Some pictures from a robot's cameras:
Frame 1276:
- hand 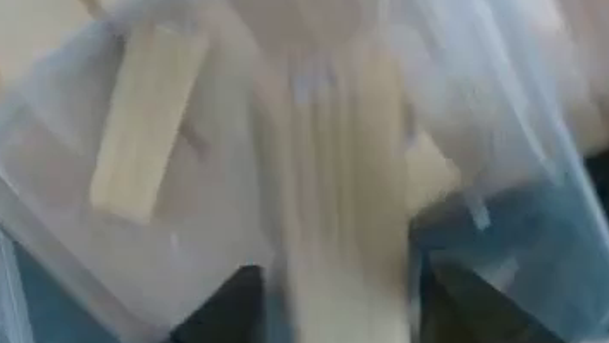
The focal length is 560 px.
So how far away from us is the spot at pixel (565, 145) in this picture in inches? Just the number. 8.3
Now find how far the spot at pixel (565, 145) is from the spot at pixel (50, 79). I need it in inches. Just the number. 7.6
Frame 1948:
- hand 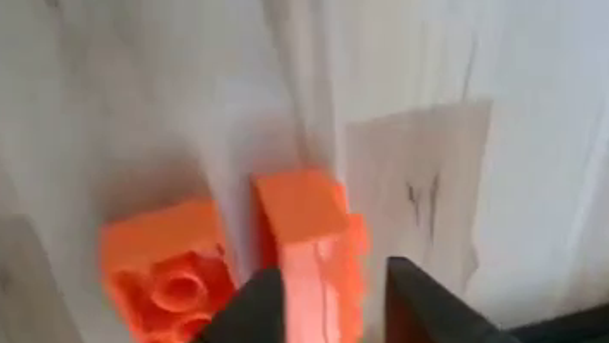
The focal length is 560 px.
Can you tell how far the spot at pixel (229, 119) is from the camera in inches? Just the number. 5.6
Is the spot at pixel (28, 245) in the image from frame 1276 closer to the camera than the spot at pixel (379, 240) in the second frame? No.
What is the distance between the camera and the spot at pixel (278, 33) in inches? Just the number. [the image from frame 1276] 7.7
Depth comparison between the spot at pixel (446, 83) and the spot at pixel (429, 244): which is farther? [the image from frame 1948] spot at pixel (429, 244)
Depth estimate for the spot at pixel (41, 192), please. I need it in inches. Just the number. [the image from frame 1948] 5.4
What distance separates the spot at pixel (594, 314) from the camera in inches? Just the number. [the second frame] 9.1
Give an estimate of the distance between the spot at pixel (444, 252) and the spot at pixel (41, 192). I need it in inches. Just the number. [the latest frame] 5.0
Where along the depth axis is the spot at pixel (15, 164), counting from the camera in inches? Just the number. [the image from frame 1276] 8.8
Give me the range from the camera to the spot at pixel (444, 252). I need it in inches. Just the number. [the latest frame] 7.5
